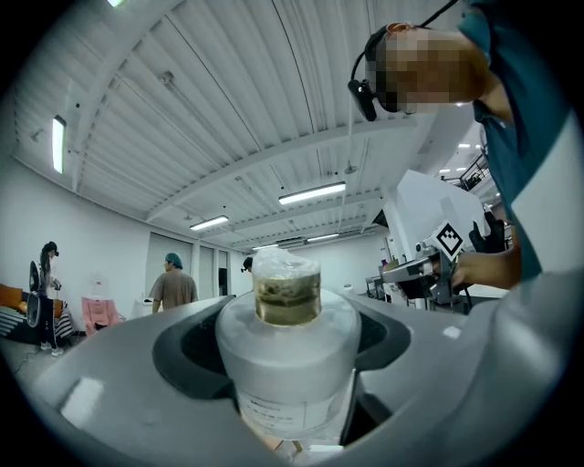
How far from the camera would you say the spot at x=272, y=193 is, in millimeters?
Approximately 2758 mm.
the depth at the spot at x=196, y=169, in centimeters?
Maybe 179.3 cm.
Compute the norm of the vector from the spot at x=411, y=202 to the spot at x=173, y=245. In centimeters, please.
735.2 cm or so.
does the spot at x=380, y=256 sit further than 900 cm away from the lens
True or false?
False
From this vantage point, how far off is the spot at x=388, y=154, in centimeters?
The spot at x=388, y=154 sits about 191.2 cm away.
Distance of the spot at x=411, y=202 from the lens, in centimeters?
321.2 cm from the camera.
